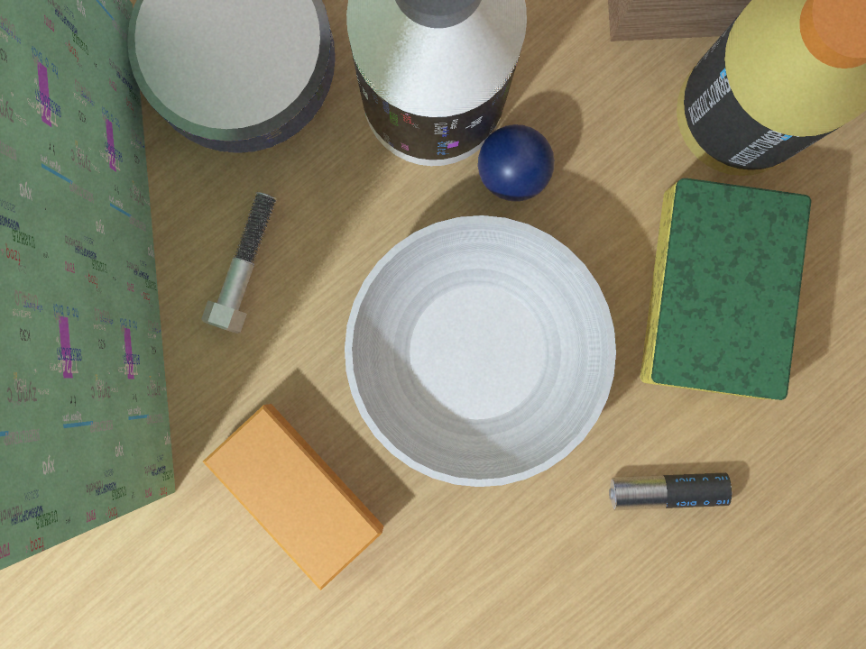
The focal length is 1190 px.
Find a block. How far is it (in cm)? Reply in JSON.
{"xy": [294, 495], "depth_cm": 49.3}
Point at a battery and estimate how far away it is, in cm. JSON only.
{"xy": [670, 491], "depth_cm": 50.7}
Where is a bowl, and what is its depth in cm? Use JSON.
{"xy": [480, 351], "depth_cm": 52.0}
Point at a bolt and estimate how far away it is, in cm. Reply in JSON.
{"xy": [240, 269], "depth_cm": 51.2}
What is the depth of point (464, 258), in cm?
51.2
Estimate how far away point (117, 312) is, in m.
0.45
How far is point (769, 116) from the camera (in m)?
0.43
